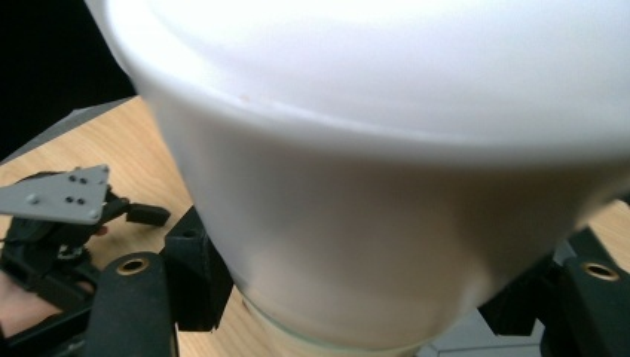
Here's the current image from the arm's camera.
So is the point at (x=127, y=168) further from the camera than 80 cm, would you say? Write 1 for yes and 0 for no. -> 0
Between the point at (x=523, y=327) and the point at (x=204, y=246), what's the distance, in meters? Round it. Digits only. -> 0.07
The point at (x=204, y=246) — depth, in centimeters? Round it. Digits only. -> 7
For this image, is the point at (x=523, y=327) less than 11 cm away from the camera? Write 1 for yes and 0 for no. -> 1
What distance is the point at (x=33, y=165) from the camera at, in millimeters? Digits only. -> 374
